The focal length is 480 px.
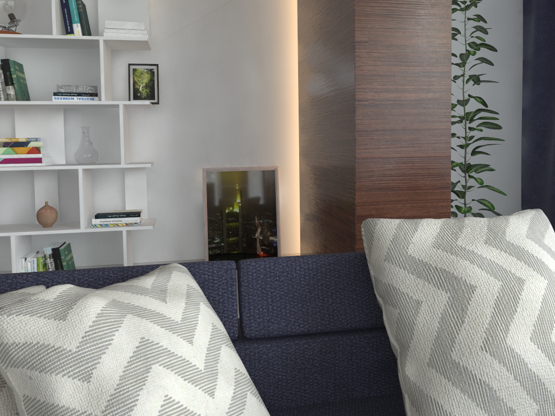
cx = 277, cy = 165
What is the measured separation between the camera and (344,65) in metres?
2.18

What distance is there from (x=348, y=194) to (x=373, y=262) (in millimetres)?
1199

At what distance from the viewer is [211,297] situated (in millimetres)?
1015

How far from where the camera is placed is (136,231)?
305 centimetres

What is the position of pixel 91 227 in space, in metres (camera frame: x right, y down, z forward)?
(-1.06, 0.35, 2.74)

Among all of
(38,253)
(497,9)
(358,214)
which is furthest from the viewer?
(497,9)

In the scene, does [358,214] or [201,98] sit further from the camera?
[201,98]

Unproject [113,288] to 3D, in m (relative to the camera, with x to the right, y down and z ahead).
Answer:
(-0.28, 0.21, 0.81)

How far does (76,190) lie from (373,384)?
7.96 ft

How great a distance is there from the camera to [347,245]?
2204 mm

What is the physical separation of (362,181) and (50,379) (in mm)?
1606

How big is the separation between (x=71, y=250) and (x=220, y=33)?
1645 mm

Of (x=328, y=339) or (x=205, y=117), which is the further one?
(x=205, y=117)

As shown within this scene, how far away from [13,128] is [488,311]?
286cm

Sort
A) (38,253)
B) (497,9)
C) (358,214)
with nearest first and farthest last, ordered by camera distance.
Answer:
(358,214) → (38,253) → (497,9)

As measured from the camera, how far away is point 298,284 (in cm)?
105

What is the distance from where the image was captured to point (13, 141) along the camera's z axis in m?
2.64

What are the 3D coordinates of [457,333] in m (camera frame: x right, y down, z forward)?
(0.32, 0.30, 0.86)

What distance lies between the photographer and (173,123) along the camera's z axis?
120 inches

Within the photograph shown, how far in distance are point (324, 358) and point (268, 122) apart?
2.26 metres

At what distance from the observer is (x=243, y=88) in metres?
3.13

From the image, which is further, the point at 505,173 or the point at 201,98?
the point at 505,173

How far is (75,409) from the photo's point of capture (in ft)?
2.10
